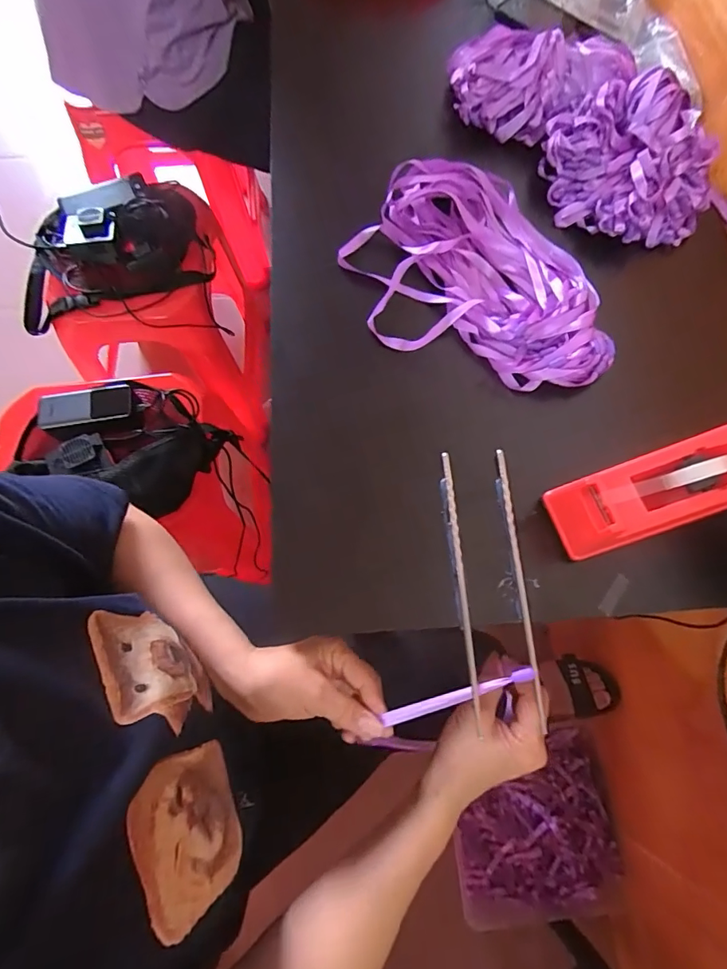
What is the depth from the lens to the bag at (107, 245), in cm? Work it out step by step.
Opposite edges: (24, 302), (205, 244)
Real size parallel to the image plane ≈ 33.3 cm
Size in the image = √((205 − 24)² + (302 − 244)²) = 190 px
Focal length ≈ 470 px
Depth = focal length × real size ÷ size in the image = 470 × 33.3 ÷ 190 = 82.4 cm
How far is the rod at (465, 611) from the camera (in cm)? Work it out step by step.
Opposite edges: (443, 452), (479, 737)
Real size parallel to the image plane ≈ 23.3 cm
Size in the image = √((479 − 443)² + (737 − 452)²) = 287 px
Depth = focal length × real size ÷ size in the image = 470 × 23.3 ÷ 287 = 38.2 cm
